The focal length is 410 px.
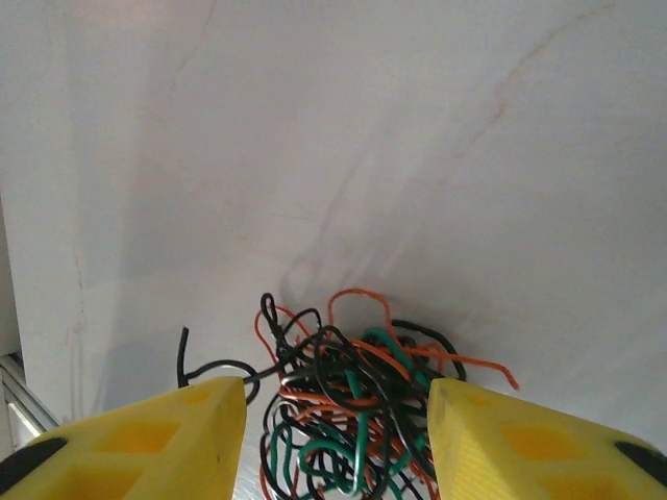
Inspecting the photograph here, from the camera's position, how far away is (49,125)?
1.186ft

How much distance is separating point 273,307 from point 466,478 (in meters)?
0.156

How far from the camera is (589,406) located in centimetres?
13.5

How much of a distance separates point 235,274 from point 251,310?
0.023m

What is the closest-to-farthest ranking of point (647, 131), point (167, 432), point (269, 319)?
point (167, 432) < point (647, 131) < point (269, 319)

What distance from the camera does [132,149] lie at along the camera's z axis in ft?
0.929

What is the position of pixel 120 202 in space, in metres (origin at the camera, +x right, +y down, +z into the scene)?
(-0.158, -0.036, 0.305)

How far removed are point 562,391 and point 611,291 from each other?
3.9 cm

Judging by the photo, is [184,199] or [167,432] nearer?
[167,432]

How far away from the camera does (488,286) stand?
14.9 centimetres

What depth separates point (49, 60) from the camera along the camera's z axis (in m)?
0.341

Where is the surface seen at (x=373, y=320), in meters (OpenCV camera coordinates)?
(0.019, 0.031, 0.183)

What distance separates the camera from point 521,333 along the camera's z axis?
0.475 ft

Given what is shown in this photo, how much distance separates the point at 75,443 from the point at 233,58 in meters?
0.195

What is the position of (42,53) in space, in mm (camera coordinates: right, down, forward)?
(-248, -168, 347)

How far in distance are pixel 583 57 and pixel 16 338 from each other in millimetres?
745

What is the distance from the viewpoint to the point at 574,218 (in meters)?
0.129

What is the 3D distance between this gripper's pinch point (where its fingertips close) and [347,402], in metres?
0.052

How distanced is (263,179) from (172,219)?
0.090 metres

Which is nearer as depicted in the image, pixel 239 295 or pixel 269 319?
pixel 269 319

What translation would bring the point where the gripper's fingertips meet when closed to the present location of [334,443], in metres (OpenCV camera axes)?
(0.000, 0.038, 0.058)

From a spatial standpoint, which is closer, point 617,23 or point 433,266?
point 617,23

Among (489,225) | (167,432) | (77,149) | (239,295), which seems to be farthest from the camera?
(77,149)

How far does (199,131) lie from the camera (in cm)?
23.6

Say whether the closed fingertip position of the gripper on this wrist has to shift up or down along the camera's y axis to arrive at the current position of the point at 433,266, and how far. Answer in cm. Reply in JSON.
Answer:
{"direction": "up", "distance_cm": 2.7}

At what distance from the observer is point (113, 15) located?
0.271 metres

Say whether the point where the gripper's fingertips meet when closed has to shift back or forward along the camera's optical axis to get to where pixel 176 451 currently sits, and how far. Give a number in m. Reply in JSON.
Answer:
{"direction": "back", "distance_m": 0.032}
